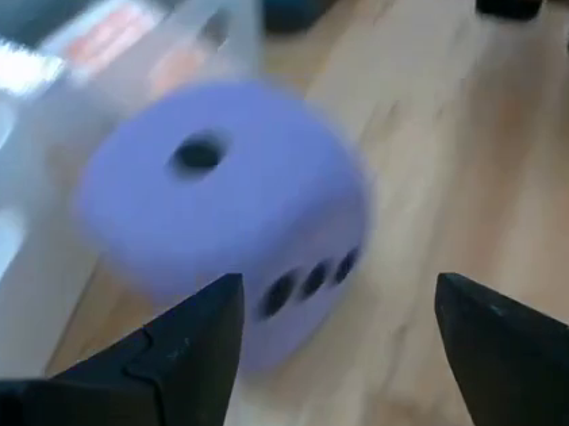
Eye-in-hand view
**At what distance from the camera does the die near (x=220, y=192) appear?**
Roughly 129mm from the viewpoint.

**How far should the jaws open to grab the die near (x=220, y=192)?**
Close to 105mm.

